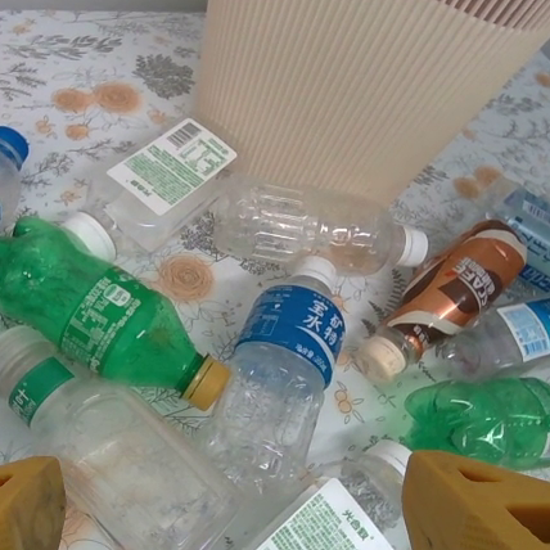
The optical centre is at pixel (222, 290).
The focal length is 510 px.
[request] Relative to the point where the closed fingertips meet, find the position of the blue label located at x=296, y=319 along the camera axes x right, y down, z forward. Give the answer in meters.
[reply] [0.042, -0.018, 0.213]
